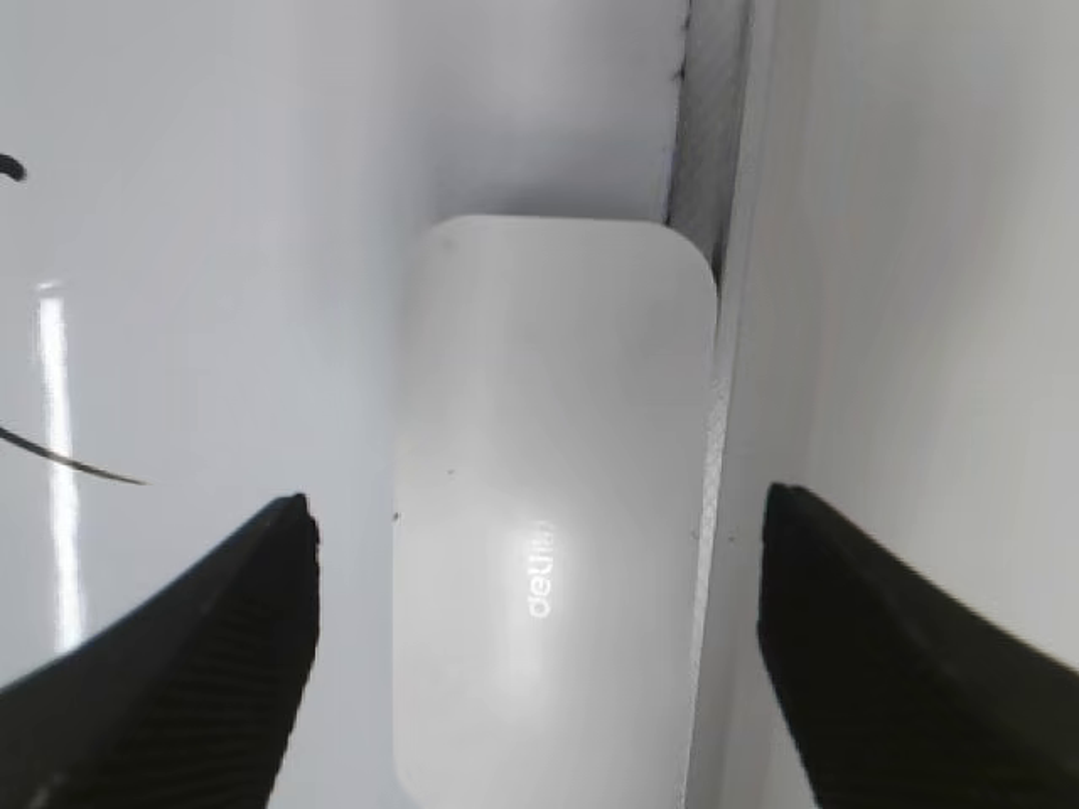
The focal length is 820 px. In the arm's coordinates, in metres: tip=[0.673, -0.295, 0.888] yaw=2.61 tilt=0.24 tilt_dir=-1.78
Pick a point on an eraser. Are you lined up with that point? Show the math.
Eraser: pixel (548, 337)
Spot straight below the gripper: (550, 439)
Gap right in the image ≈ -0.001 m
Gap up in the image ≈ 0.023 m
Image right, in the arm's axes = (cos(yaw), sin(yaw)) = (cos(2.61), sin(2.61)) = (-0.862, 0.507)
Image up, in the arm's axes = (-sin(yaw), cos(yaw)) = (-0.507, -0.862)
Move = gap right × image right + gap up × image up = -0.001 × (-0.862, 0.507) + 0.023 × (-0.507, -0.862) = (-0.011, -0.020) m
Goal = tip + move = (0.673, -0.295) + (-0.011, -0.020) = (0.662, -0.315) m
Distance to move = √((-0.011)² + (-0.020)²) = 0.023 m
Lined up (within 0.02 m)? 0.023 ≥ 0.02, so no
